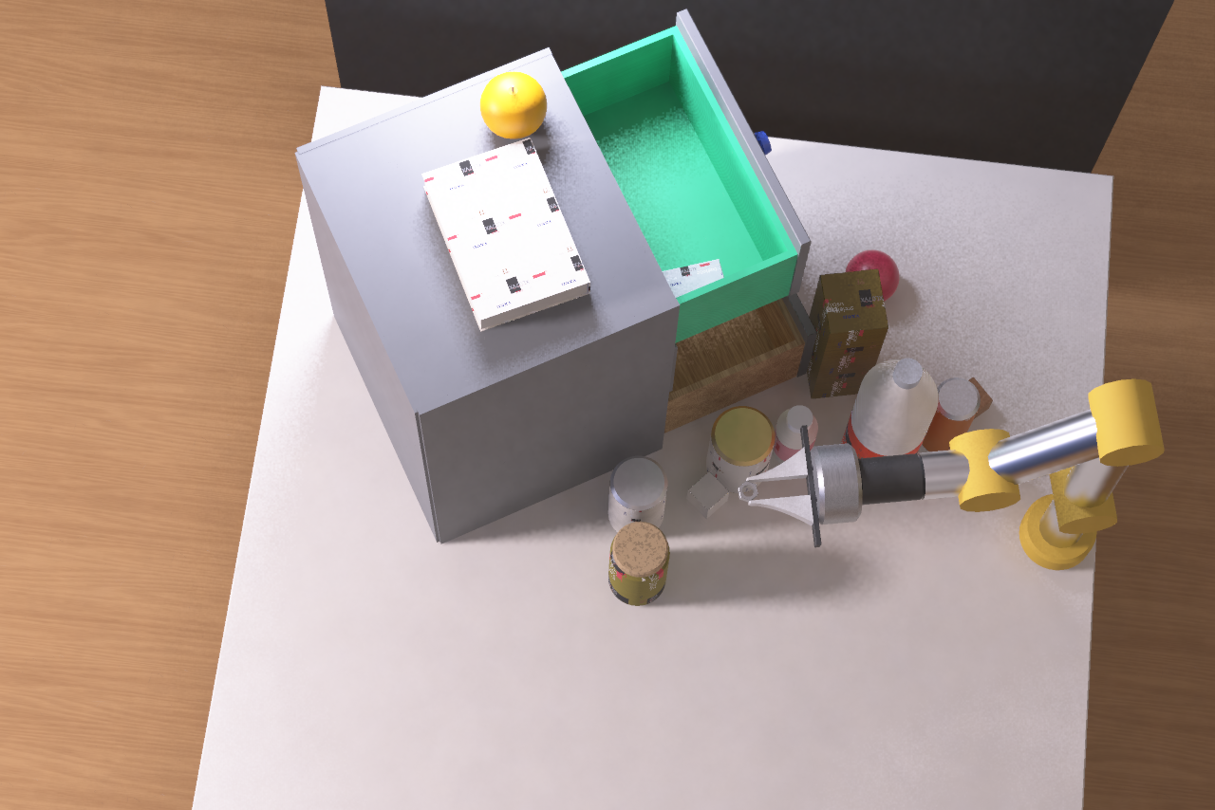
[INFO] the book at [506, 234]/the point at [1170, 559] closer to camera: book at [506, 234]
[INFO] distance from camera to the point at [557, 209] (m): 2.4
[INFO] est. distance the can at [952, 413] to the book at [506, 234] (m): 0.6
